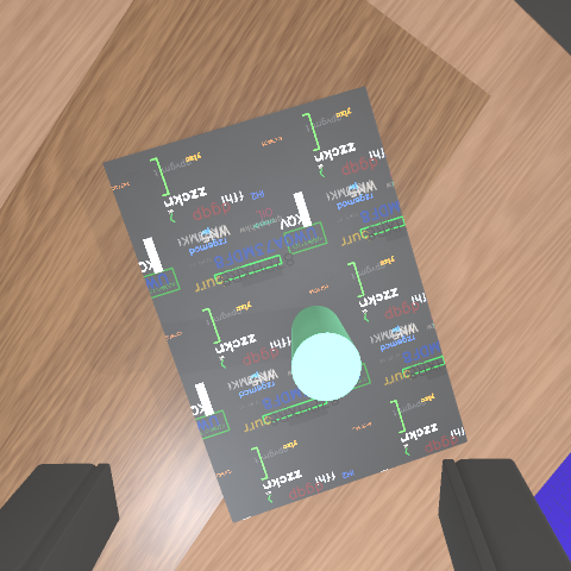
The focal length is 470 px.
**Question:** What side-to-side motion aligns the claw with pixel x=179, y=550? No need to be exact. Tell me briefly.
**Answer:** Roughly 9 cm to the left for pixel x=179, y=550.

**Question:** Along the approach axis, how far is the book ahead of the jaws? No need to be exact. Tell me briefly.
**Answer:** Around 20 cm to go.

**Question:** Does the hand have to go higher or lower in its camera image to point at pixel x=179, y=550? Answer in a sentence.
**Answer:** It's down.

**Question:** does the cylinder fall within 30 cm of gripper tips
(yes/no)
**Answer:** yes

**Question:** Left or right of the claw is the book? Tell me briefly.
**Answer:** Left for the book.

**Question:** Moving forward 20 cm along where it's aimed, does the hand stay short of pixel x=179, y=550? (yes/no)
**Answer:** no

